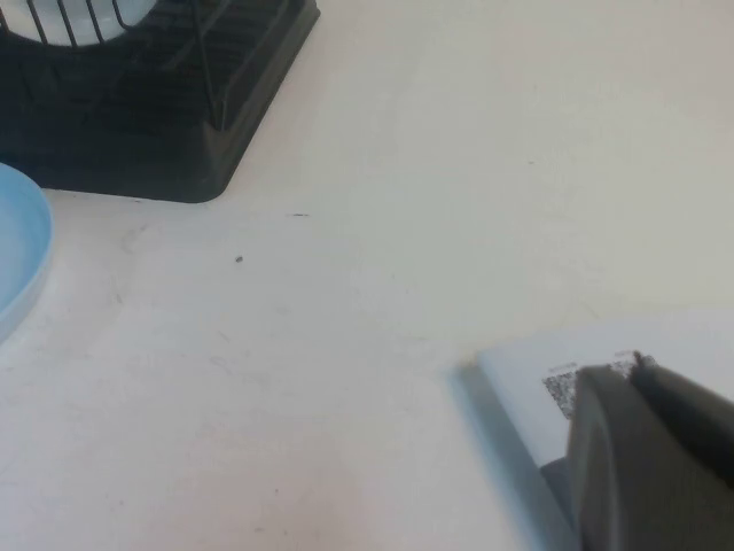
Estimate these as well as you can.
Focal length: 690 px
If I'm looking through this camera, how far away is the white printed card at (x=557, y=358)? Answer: 28.2 cm, roughly.
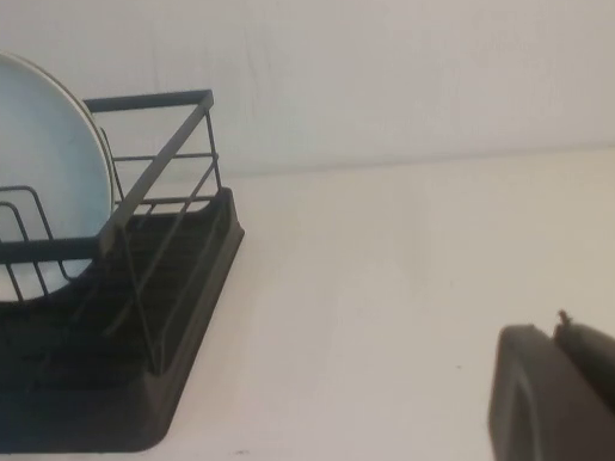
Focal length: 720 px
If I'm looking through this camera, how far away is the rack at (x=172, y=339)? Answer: 44.7 cm, roughly.
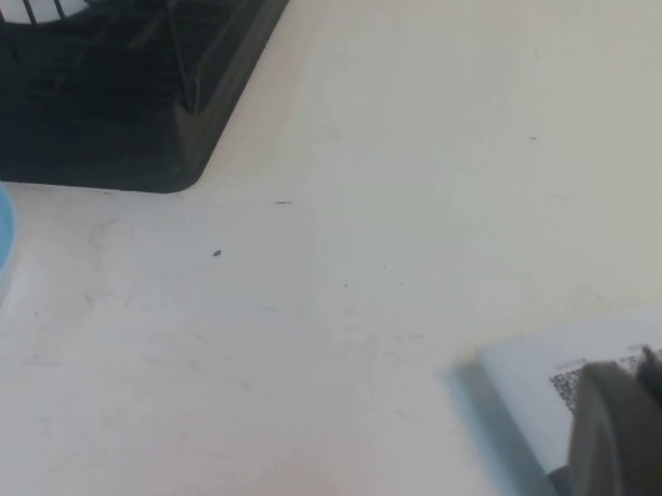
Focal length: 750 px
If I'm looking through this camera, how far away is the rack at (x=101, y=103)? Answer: 37.5 cm, roughly.
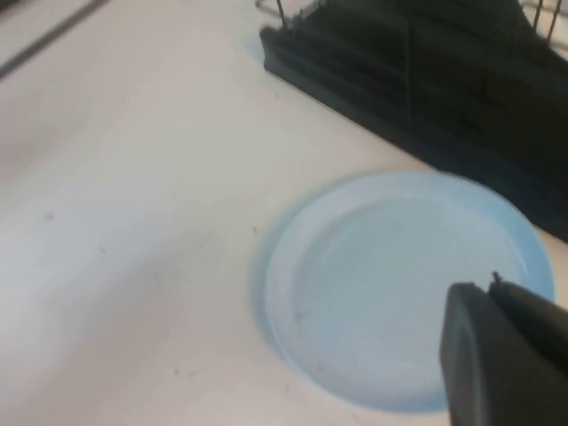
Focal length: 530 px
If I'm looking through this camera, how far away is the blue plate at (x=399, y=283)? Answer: 38.4 cm, roughly.
